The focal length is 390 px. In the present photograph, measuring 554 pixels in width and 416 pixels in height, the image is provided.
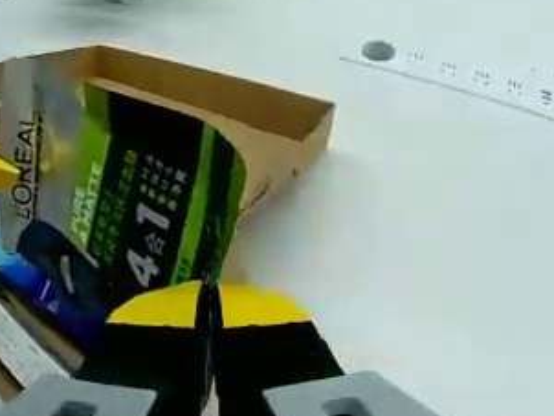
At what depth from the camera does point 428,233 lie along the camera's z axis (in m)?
0.29

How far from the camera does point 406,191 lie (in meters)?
0.31

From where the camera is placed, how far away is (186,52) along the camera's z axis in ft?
1.50

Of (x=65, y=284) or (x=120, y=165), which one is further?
(x=65, y=284)

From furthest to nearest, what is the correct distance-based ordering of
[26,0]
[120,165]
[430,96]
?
1. [26,0]
2. [430,96]
3. [120,165]

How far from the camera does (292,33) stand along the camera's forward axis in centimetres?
45.6

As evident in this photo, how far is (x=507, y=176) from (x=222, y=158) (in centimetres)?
28.9

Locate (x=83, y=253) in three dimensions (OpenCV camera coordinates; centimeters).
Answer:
(-8.5, 2.4, 15.9)

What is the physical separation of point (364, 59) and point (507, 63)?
185 millimetres

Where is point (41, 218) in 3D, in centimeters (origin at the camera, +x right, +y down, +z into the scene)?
(-11.7, 1.1, 16.9)

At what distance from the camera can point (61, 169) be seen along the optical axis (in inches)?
6.16

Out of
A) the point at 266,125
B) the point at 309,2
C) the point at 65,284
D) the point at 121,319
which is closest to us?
the point at 121,319

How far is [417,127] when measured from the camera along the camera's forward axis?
348 millimetres

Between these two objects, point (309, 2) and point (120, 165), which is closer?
point (120, 165)

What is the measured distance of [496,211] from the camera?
0.29m

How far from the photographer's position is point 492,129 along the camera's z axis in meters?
0.33

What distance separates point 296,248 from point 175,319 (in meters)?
0.21

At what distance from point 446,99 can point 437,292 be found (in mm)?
206

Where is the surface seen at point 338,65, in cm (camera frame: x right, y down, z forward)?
(7.3, -15.7, 41.1)

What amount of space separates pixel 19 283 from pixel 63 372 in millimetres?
106

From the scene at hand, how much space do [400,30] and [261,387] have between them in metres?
0.48

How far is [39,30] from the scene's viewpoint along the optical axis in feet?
1.88

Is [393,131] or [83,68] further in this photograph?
[83,68]
